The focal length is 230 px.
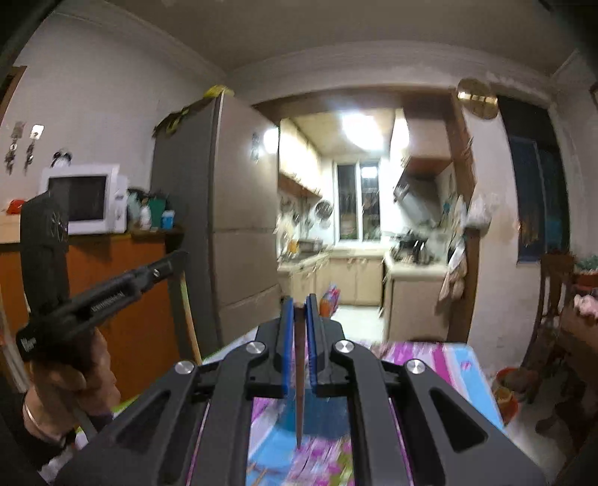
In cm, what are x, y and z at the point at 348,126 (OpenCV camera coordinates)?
(56.8, -143.8, 241.3)

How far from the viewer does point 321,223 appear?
3.663 meters

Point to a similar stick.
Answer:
[299, 374]

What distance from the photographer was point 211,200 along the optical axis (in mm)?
933

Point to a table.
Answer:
[430, 358]

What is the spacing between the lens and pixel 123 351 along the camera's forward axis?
2.192ft

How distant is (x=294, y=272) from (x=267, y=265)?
25.12 inches

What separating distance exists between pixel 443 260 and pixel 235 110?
2.078 metres

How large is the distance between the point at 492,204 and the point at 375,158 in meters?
2.612

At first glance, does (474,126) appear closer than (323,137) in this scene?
Yes

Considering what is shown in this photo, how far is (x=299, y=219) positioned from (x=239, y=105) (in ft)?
8.521

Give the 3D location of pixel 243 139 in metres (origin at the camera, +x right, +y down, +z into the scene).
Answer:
(-0.297, -0.561, 1.076)

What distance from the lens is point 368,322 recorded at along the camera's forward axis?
2.584 m

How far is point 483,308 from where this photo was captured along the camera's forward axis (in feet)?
3.699

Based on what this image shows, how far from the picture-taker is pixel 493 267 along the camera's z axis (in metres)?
1.099

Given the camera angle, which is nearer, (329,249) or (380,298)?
(380,298)

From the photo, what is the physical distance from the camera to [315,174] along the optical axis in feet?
10.515

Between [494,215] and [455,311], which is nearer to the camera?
[494,215]

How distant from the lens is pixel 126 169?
98.8 centimetres
